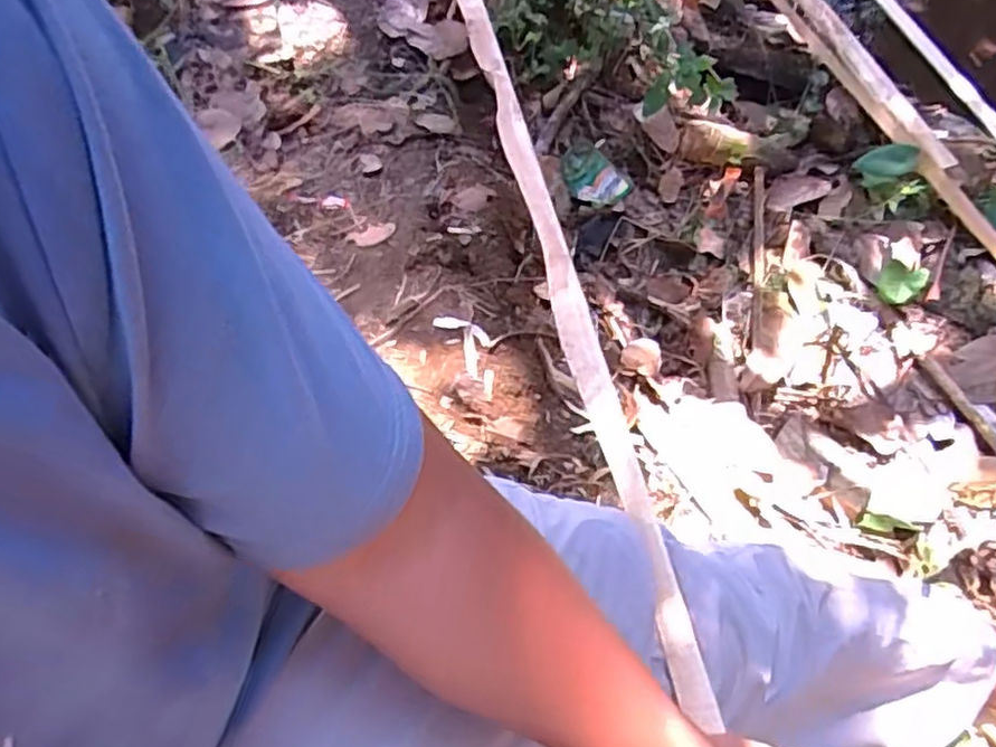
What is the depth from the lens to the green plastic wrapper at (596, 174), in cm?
123.7
